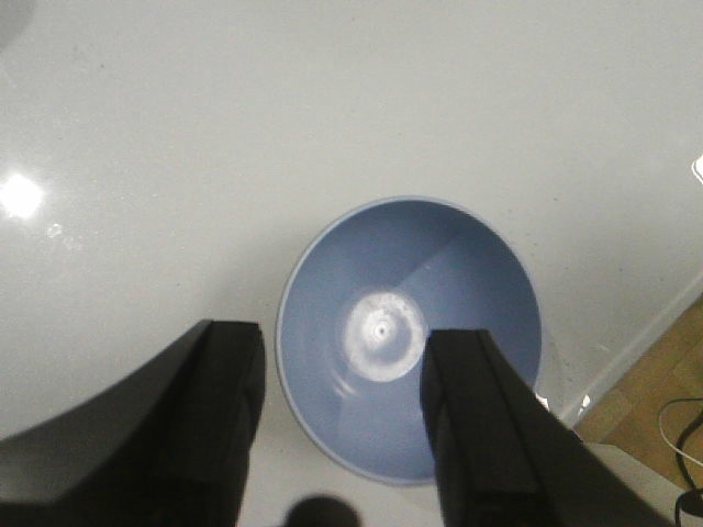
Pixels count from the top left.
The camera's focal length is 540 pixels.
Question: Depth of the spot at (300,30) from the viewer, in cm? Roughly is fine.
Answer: 36 centimetres

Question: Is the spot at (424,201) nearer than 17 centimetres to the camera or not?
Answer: no

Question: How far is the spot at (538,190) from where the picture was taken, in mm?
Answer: 355 millimetres

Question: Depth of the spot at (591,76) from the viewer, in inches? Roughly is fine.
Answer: 15 inches

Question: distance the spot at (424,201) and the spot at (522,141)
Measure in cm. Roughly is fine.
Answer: 14 centimetres

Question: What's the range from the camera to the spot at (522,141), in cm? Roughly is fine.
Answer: 36 centimetres

